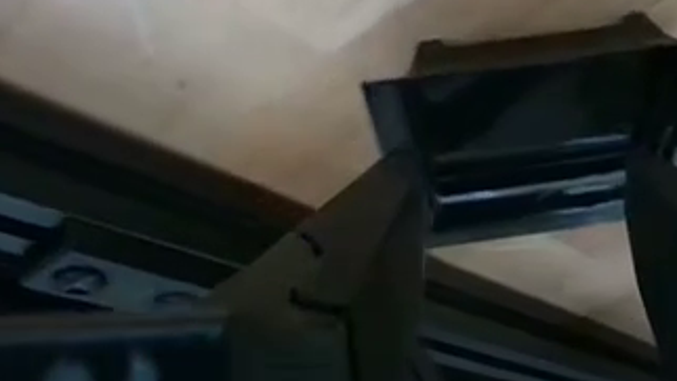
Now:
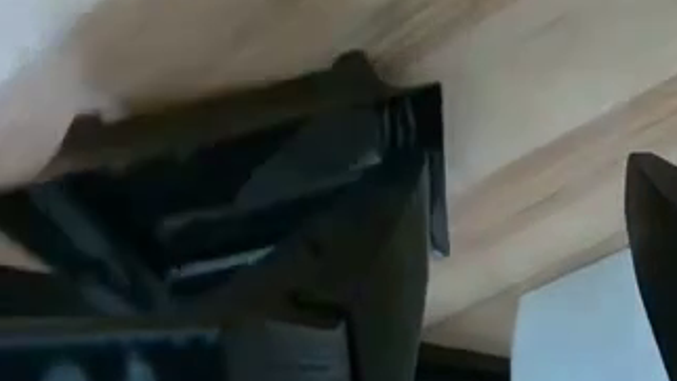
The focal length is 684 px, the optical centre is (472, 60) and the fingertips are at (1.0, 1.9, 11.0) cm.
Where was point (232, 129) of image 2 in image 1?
[543, 60]
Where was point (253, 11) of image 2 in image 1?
out of view
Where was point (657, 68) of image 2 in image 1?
out of view
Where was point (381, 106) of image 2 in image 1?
[666, 54]
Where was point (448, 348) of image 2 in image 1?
[619, 331]
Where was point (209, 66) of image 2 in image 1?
[525, 16]
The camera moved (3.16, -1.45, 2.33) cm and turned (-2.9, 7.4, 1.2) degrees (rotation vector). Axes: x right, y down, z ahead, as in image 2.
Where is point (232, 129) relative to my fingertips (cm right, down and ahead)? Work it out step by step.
In image 1: (543, 60)
Lens distortion: small
Corrected for the turn = (543, 60) rotated by (2.9, -7.4, -1.2) degrees = (454, 25)
Shift in x = 454 - 232 = 222 px
Pixels from centre = 454 - 472 = -18 px
Depth = (focal length · move right - pixels from centre · move ahead) / shift = (684 · 3.16 - (-18) · 2.33) / 222 = (2161.44 - (-41.94)) / 222 = 2203.38 / 222 = 9.9 cm
Right of the camera = (x - centre x) · depth / focal length = (232 - 472) · 9.9 / 684 = -3.5 cm
Down from the camera = (y - centre y) · depth / focal length = (129 - 60) · 9.9 / 684 = 1.0 cm
Offset = (right, down, depth) - fingertips = (-3.5, 1.0, 9.9) - (1.0, 1.9, 11.0) = (-4.5, -0.9, -1.1) cm
Would closing now pinch that exact spot? maybe
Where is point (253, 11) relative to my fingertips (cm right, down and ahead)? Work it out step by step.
In image 1: out of view, so can't triangulate
Depth ≈ 9.4 cm
Right of the camera = (x - centre x) · depth / focal length = (253 - 472) · 9.4 / 684 = -3.0 cm
Down from the camera = (y - centre y) · depth / focal length = (11 - 60) · 9.4 / 684 = -0.7 cm
Offset = (right, down, depth) - fingertips = (-3.0, -0.7, 9.4) - (1.0, 1.9, 11.0) = (-4.0, -2.6, -1.6) cm
Would closing now pinch that exact spot? no
